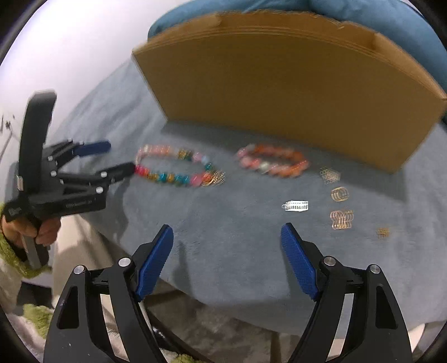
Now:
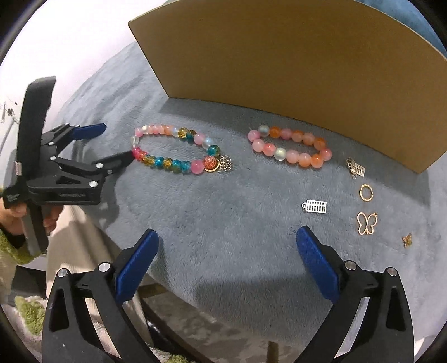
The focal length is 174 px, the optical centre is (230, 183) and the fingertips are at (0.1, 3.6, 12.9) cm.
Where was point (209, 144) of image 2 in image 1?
[205, 161]
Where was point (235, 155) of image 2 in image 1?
[227, 170]
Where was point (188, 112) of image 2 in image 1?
[185, 134]
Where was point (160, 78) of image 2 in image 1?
[161, 103]
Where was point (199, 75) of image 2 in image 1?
[194, 102]
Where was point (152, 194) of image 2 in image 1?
[158, 204]
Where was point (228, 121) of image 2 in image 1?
[220, 141]
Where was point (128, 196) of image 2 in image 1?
[135, 208]
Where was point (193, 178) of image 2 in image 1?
[193, 190]
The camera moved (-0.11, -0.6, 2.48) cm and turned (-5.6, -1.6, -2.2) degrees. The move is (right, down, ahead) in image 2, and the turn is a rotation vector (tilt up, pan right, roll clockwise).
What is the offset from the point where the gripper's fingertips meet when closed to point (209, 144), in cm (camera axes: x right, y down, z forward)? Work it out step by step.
Match in image 1: (205, 161)
Lens distortion: small
Without the rotation = (205, 161) rotated by (5.6, 1.6, 2.2) degrees = (211, 143)
Disparity in x = 211 - 209 = 2 px, too small to triangulate
Depth by eye ≈ 12.7 cm
Right of the camera = (x - centre x) × depth / focal length = (209 - 230) × 12.7 / 174 = -1.5 cm
Down from the camera = (y - centre y) × depth / focal length = (144 - 183) × 12.7 / 174 = -2.8 cm
Offset = (right, down, depth) - fingertips = (-1.5, -2.8, 12.7) - (0.1, 3.6, 12.9) = (-1.6, -6.4, -0.2) cm
If I closed now, would that point be between the fingertips? no
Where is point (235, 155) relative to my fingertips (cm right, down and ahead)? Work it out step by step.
Match in image 1: (227, 170)
Lens distortion: small
Without the rotation = (227, 170) rotated by (5.6, 1.6, 2.2) degrees = (233, 153)
Disparity in x = 233 - 235 = -2 px, too small to triangulate
Depth by eye ≈ 12.1 cm
Right of the camera = (x - centre x) × depth / focal length = (235 - 230) × 12.1 / 174 = 0.3 cm
Down from the camera = (y - centre y) × depth / focal length = (155 - 183) × 12.1 / 174 = -1.9 cm
Offset = (right, down, depth) - fingertips = (0.3, -1.9, 12.1) - (0.1, 3.6, 12.9) = (0.2, -5.5, -0.8) cm
If I closed now, would that point be between the fingertips? no
